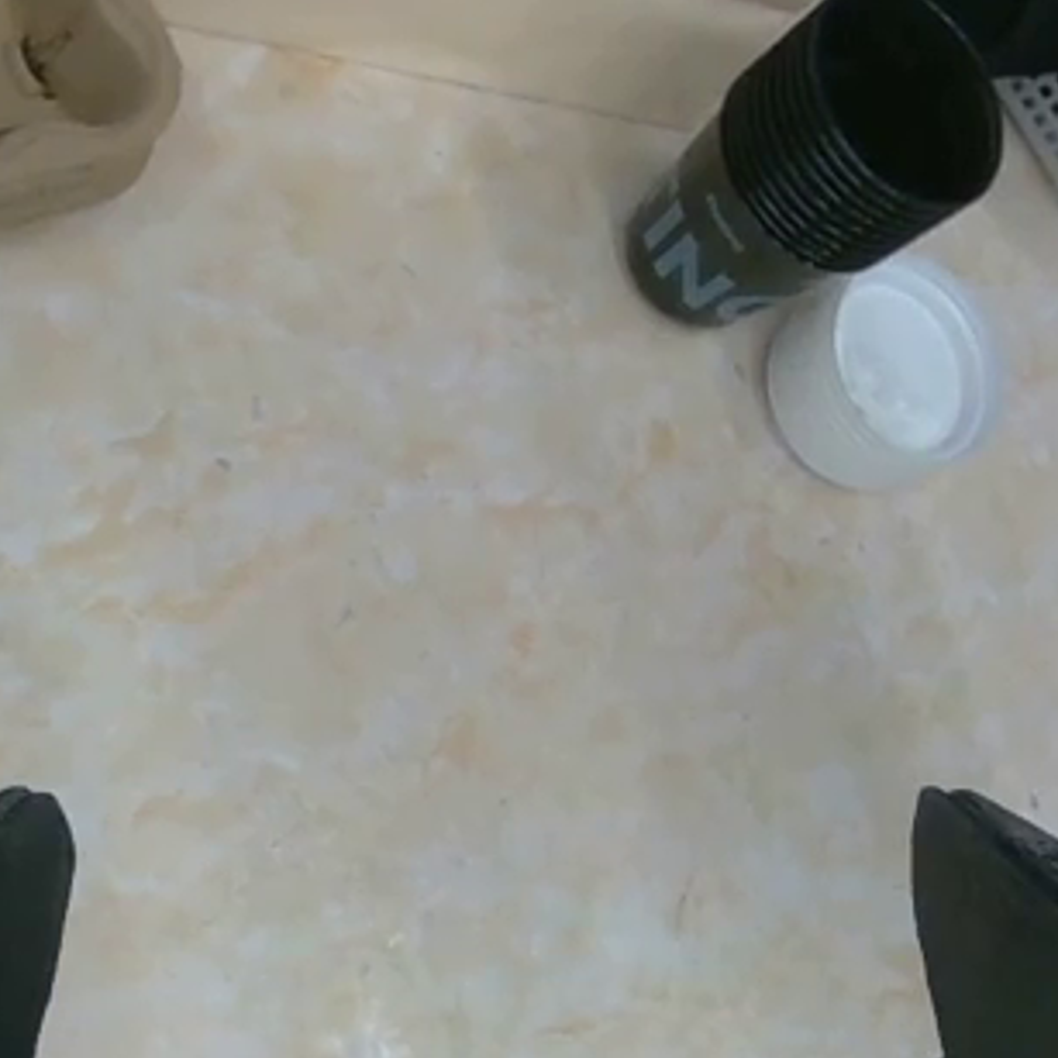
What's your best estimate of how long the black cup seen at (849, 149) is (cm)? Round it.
around 15 cm
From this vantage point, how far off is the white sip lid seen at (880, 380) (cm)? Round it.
around 63 cm
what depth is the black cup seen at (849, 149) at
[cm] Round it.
around 51 cm
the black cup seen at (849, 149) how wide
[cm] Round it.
around 8 cm
